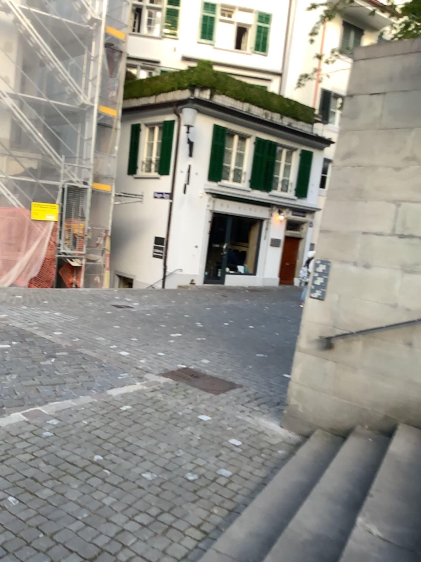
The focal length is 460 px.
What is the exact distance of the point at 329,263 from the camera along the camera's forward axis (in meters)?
4.16

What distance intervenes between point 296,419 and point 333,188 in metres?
2.13

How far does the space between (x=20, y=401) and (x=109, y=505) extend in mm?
2021

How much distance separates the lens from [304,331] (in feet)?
14.0

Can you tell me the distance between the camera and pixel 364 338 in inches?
155

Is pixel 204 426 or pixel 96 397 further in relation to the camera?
pixel 96 397

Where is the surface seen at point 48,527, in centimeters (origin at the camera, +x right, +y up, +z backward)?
(-89, -139, -256)

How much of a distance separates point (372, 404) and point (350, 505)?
4.38ft

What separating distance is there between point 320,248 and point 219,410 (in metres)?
1.91

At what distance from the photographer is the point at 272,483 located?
321cm

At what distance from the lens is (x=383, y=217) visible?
12.6 feet

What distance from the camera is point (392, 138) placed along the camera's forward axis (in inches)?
150

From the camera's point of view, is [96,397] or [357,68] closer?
[357,68]

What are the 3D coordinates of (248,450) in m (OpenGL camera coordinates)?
(0.31, -1.44, -3.82)

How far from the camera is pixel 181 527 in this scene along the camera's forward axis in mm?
2682

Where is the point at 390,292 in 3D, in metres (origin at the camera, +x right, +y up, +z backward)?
(1.48, -0.14, -3.80)

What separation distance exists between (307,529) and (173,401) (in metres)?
2.53

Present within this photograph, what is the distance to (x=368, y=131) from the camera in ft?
13.0

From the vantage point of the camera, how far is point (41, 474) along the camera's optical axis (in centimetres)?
312

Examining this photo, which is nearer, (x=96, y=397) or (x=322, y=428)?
(x=322, y=428)

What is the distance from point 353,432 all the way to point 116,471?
197cm
